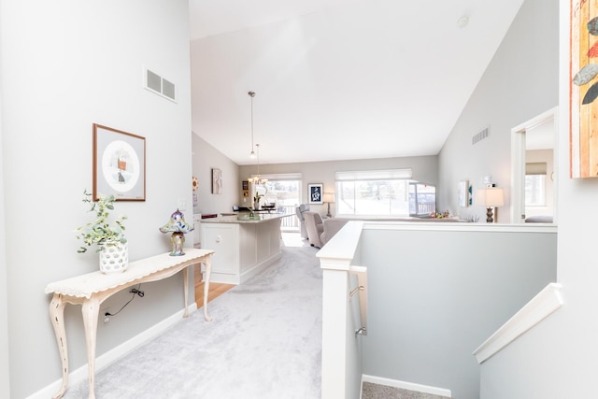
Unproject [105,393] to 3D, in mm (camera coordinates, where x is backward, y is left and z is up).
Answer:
(-1572, 1214, -1217)

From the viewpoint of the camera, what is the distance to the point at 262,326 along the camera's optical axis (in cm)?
240

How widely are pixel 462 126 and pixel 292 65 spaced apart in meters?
3.71

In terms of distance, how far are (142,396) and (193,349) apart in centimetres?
50

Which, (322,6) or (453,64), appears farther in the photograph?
(453,64)

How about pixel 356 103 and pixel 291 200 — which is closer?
pixel 356 103

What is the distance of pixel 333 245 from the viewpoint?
142cm

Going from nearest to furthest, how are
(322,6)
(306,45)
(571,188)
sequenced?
(571,188), (322,6), (306,45)

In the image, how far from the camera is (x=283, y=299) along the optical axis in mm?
3061

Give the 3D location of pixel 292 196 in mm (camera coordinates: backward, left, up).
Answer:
(-8992, 217, 100)

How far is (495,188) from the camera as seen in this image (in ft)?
11.2

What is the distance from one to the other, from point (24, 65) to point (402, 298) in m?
3.30

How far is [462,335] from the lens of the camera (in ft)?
7.76

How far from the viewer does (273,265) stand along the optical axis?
4.64m

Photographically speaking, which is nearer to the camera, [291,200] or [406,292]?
[406,292]

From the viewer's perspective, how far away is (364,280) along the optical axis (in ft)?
4.15

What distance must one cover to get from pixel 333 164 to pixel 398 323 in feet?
21.0

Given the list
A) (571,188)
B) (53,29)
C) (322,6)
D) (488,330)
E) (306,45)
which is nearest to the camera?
(571,188)

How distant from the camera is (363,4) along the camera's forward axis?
10.4 feet

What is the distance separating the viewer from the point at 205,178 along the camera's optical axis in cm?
734

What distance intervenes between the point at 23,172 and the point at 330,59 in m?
3.92

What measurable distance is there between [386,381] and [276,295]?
147 cm

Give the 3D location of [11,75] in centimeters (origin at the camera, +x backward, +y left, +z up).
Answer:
(-139, 159, 69)
